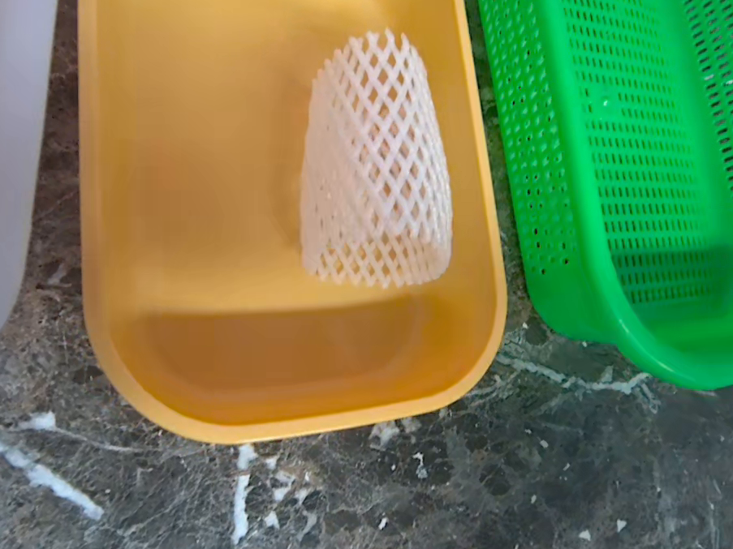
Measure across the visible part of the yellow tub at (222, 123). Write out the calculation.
True size ≈ 16.3 cm
Edge pixels: (80, 128), (480, 116)
Apparent size = √((480 - 80)² + (128 - 116)²) = 400 px
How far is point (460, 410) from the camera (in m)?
0.299
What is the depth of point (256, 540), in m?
0.240
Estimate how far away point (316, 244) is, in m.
0.253
